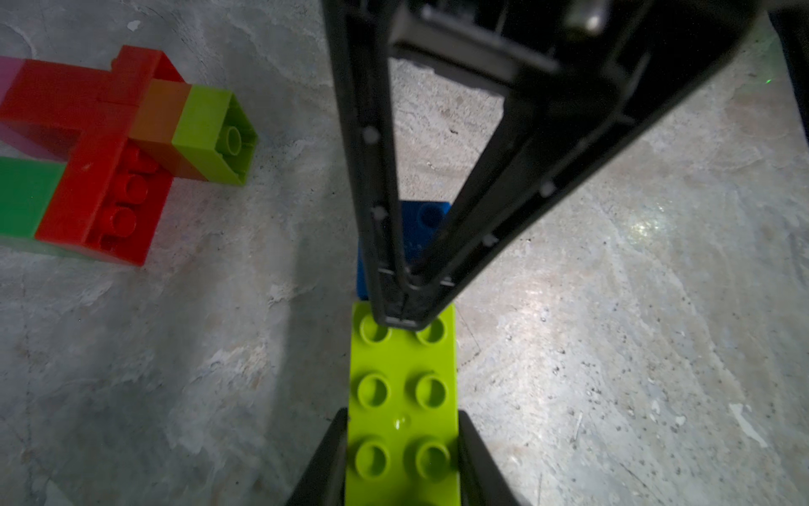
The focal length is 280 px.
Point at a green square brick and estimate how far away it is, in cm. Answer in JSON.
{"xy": [403, 401], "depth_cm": 7.9}
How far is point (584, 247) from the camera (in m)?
0.16
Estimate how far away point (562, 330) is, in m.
0.15
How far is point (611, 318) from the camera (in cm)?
15.2
